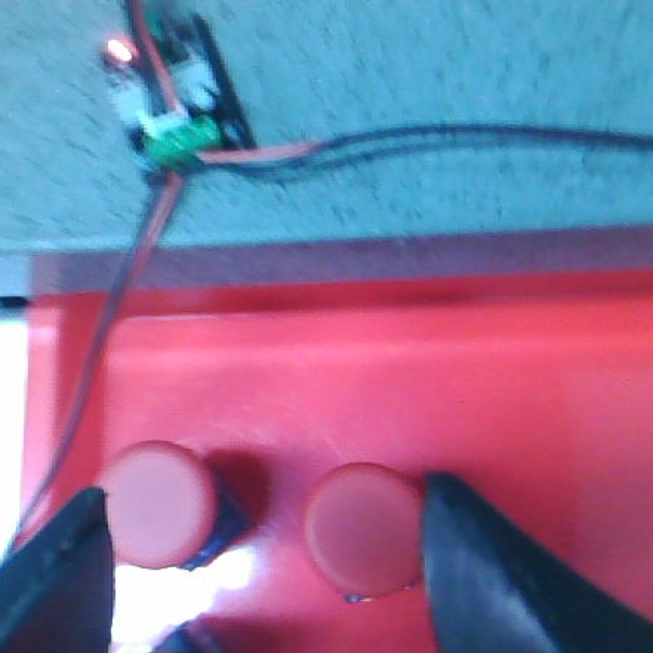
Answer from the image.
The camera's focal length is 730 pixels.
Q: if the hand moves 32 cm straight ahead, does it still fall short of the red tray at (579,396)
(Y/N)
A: N
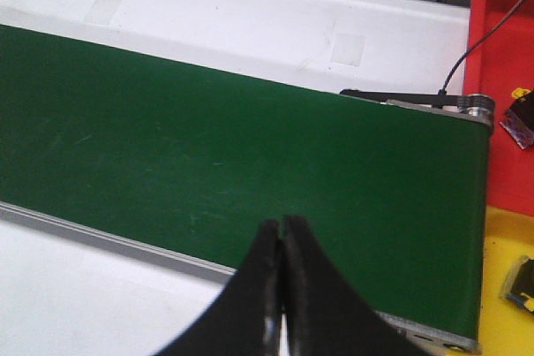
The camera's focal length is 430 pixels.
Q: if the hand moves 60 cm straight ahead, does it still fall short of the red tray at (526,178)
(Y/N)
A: N
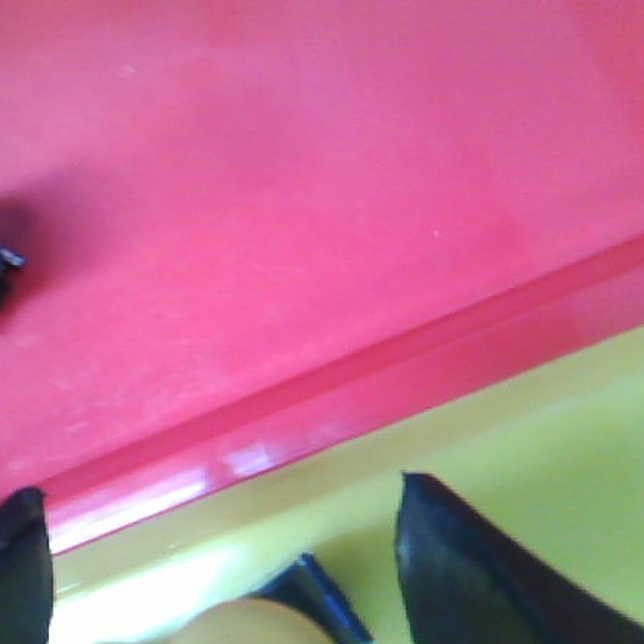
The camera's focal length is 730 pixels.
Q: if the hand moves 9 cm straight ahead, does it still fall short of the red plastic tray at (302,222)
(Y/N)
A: Y
